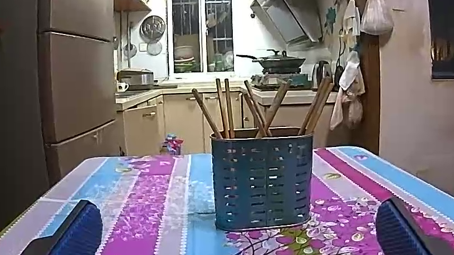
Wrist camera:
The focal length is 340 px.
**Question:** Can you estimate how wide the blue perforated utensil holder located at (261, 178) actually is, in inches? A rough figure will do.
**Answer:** 6in.

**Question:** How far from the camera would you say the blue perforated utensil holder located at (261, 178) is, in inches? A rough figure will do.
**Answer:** 19in.

